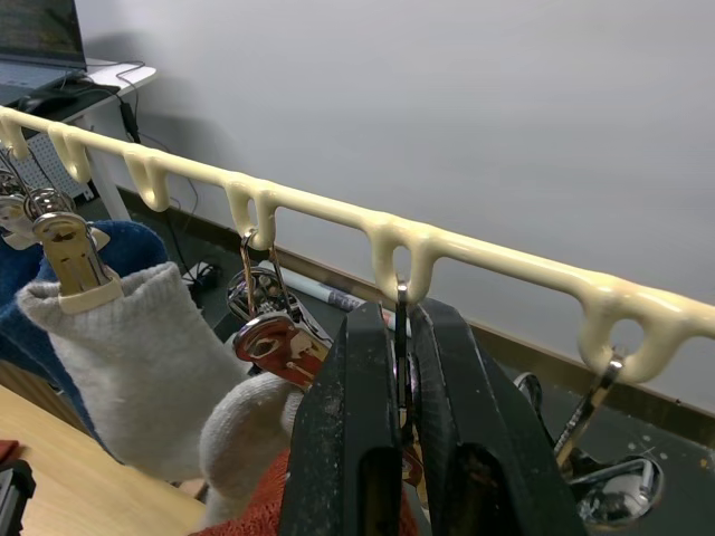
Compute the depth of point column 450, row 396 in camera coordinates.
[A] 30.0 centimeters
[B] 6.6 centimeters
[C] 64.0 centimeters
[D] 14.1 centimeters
[B]
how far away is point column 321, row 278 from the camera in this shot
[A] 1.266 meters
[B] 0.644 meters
[A]
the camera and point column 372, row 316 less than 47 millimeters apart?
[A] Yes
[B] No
[B]
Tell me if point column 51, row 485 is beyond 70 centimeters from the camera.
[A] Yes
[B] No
[B]
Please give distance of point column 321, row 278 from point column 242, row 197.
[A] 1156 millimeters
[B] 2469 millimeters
[A]
